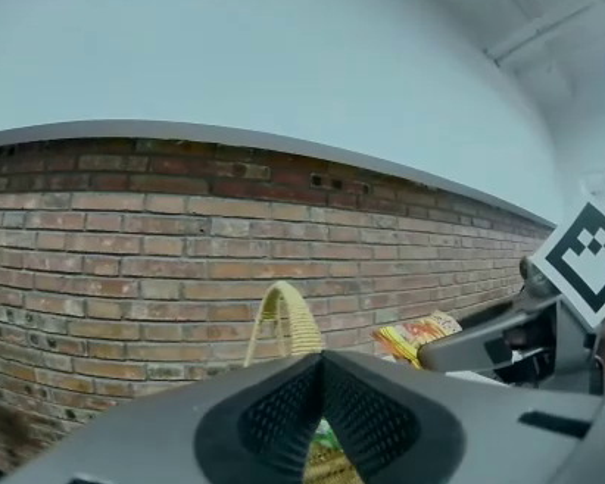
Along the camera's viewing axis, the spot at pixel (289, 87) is 0.557 meters out.
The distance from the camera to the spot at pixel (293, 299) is 0.158 meters.
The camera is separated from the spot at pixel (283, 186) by 0.682 meters.
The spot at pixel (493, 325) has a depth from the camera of 0.123 meters.
